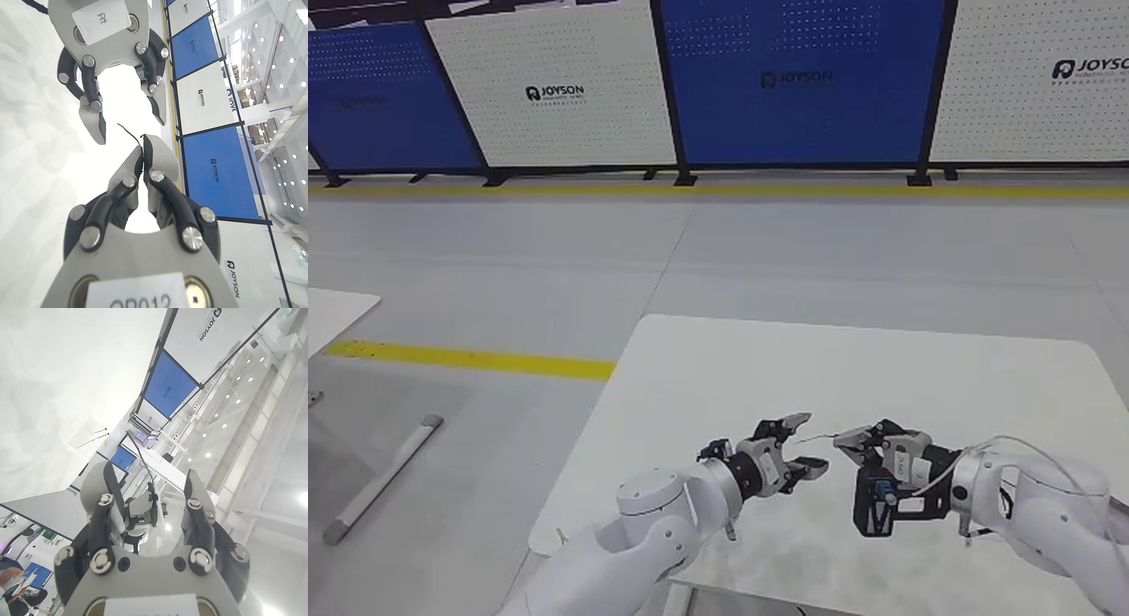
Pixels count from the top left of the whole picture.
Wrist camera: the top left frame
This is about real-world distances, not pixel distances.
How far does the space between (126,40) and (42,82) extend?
22.2cm

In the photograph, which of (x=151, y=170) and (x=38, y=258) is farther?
(x=38, y=258)

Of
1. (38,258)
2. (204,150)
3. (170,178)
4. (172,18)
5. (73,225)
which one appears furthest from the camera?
(172,18)

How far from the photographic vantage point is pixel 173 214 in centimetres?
7.2

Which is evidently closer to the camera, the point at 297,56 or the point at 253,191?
the point at 253,191

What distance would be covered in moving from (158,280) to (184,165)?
2.51 meters

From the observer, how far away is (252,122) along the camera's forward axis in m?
4.99

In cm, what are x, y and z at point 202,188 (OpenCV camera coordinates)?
(78.6, 54.3, 222.7)

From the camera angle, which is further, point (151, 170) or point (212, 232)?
point (151, 170)

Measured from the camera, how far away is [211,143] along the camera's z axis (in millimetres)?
2329

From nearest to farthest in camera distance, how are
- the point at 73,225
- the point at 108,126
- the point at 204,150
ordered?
the point at 73,225 < the point at 108,126 < the point at 204,150

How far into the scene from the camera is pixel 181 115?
2706 millimetres

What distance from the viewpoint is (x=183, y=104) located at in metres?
2.73

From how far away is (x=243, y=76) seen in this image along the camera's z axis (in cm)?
536.7

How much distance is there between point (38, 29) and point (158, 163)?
1.151 ft

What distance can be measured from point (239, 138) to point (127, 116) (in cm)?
220.9

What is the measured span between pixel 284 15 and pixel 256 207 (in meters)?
4.96

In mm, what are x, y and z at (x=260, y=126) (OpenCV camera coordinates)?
(4225, -1100, 5508)

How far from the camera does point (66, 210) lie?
0.23 metres

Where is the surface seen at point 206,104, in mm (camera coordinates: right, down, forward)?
(980, -930, 2495)

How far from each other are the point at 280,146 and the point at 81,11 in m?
7.62

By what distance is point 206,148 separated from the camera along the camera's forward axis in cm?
235.6

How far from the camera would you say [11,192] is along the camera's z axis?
0.17 m
